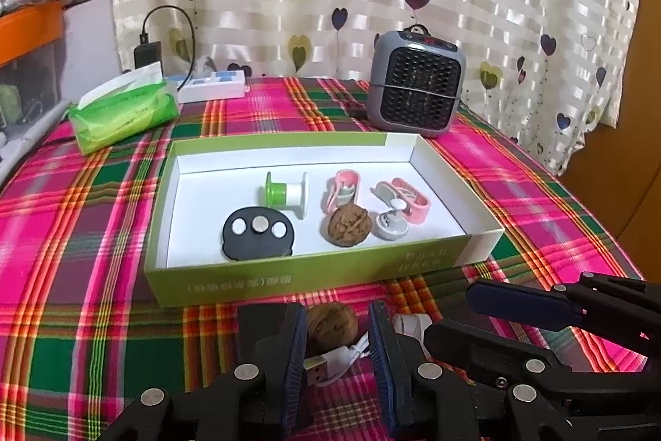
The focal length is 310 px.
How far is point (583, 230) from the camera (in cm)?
30.5
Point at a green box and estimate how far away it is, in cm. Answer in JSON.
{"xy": [210, 177], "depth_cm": 26.2}
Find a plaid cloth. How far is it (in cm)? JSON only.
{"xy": [74, 212], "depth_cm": 20.7}
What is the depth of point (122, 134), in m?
0.287
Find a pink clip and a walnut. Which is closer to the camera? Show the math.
Pink clip: at (417, 209), depth ≈ 24.7 cm
Walnut: at (349, 228), depth ≈ 21.0 cm
Compare the depths: 21.0 < 24.7
Answer: walnut
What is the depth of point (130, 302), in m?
0.163
